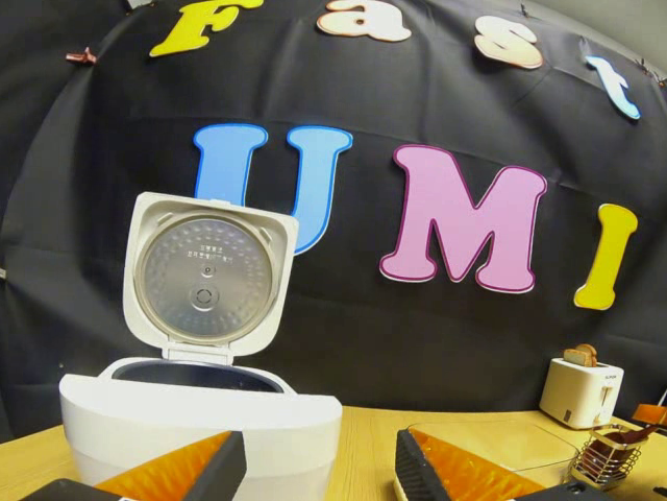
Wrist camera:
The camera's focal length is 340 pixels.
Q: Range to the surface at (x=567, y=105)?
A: It's roughly 632 millimetres from the lens.
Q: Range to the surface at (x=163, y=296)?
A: It's roughly 452 millimetres from the lens.
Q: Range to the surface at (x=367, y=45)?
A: It's roughly 665 millimetres from the lens.
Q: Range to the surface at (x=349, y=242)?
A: It's roughly 668 millimetres from the lens.
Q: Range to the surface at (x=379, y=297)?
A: It's roughly 673 millimetres from the lens.
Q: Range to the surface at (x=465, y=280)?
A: It's roughly 668 millimetres from the lens.
